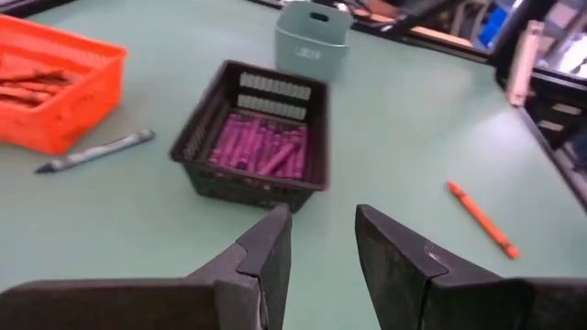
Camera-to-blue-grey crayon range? Maybe 25 cm.
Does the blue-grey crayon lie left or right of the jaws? I'm going with left.
